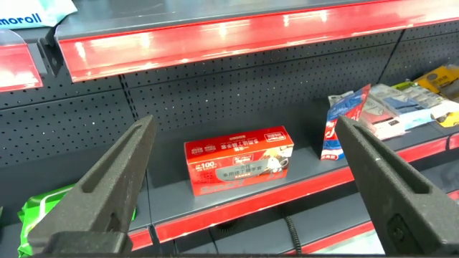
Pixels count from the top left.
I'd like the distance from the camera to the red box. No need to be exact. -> about 515 millimeters
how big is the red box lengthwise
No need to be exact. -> about 234 millimeters
